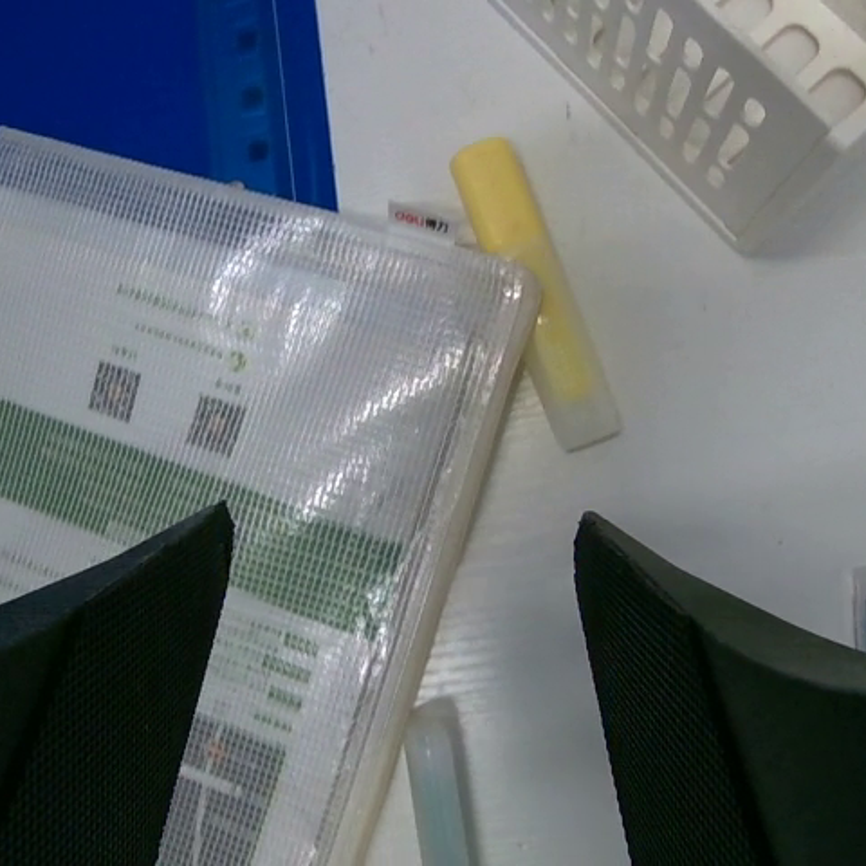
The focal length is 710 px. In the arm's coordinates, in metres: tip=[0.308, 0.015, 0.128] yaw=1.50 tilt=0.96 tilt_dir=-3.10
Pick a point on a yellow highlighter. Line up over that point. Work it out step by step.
Yellow highlighter: at (563, 365)
Going straight down, the gripper lands at: (460, 508)
Error right in the image ≈ 0.036 m
Error up in the image ≈ 0.052 m
Image right, in the arm's axes = (cos(yaw), sin(yaw)) = (cos(1.50), sin(1.50)) = (0.071, 0.997)
Image up, in the arm's axes = (-sin(yaw), cos(yaw)) = (-0.997, 0.071)
Move = error right × image right + error up × image up = 0.036 × (0.071, 0.997) + 0.052 × (-0.997, 0.071) = (-0.049, 0.040) m
New position = tip + move = (0.308, 0.015) + (-0.049, 0.040) = (0.259, 0.055) m
Distance to move = √((-0.049)² + 0.040²) = 0.063 m
Already lined up (within 0.02 m)? 0.063 ≥ 0.02, so no
